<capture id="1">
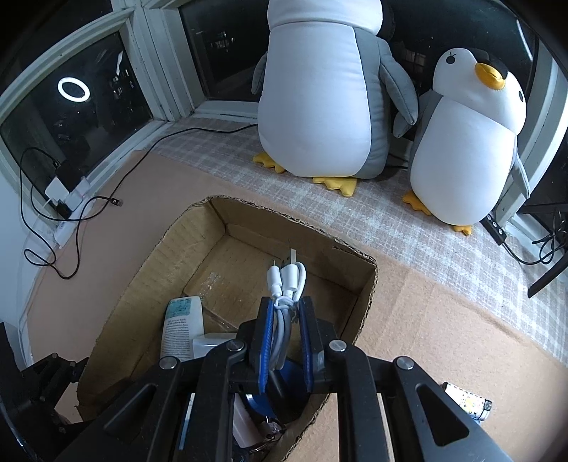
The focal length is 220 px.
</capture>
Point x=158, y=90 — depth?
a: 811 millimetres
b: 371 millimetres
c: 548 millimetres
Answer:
b
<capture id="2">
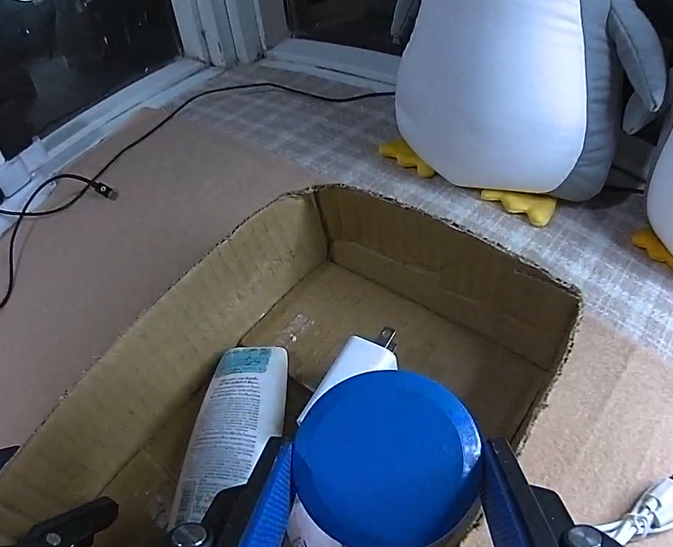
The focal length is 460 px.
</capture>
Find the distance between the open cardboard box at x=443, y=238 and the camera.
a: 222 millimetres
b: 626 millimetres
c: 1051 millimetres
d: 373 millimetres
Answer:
a
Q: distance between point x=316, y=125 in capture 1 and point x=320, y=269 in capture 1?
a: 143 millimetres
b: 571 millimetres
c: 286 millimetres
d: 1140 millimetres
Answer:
a
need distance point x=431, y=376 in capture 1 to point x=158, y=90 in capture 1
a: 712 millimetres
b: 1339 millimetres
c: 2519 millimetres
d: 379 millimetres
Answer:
a
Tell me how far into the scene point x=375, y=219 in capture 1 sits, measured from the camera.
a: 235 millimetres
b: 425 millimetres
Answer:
a
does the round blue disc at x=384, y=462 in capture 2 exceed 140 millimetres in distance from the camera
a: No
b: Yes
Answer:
a
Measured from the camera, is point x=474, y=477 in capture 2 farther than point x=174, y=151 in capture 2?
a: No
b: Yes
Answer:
a
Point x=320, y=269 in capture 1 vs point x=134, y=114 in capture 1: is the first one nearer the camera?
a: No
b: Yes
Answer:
b
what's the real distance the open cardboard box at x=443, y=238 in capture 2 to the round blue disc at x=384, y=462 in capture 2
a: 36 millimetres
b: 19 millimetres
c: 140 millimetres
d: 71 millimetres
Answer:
c
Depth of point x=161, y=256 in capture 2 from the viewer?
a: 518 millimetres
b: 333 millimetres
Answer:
b
